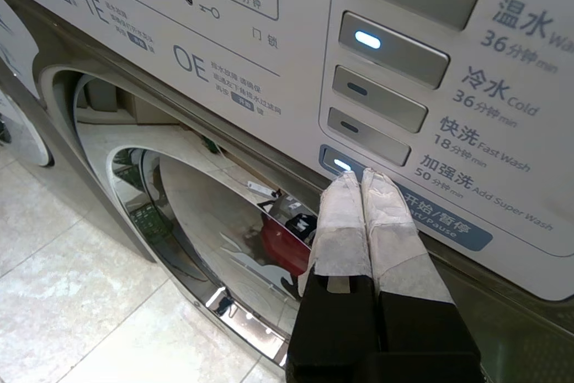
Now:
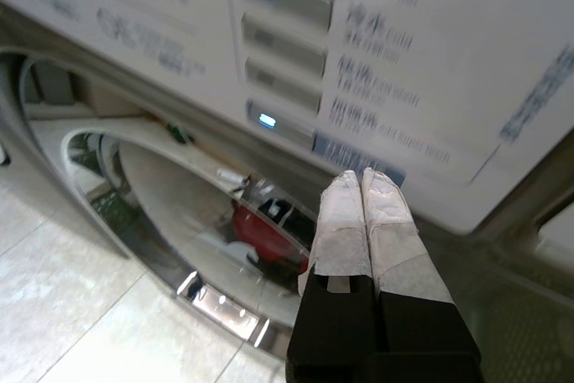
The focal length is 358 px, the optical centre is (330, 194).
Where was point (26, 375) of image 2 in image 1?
[51, 371]
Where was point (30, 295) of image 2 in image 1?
[60, 293]
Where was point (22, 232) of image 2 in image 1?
[57, 230]
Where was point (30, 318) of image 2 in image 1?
[59, 314]
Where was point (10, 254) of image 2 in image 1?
[45, 251]
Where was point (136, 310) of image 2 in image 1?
[159, 315]
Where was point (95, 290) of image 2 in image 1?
[121, 292]
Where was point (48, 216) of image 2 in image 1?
[82, 216]
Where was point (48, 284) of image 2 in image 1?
[77, 282]
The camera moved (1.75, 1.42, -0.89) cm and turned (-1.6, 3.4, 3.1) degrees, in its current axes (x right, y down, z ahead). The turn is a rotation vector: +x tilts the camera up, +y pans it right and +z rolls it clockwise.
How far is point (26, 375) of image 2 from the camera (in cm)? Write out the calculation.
Same point in image 1: (51, 371)
Lens distortion: small
Without the rotation = (51, 371) rotated by (1.6, -3.4, -3.1) degrees = (30, 383)
Parallax in y = 383 - 375 = 8 px, too small to triangulate
Depth by eye: about 83.3 cm
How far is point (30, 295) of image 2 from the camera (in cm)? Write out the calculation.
Same point in image 1: (60, 293)
Lens distortion: small
Without the rotation = (60, 293) rotated by (1.6, -3.4, -3.1) degrees = (33, 302)
Parallax in y = 302 - 295 = 7 px, too small to triangulate
Depth by eye: about 92.6 cm
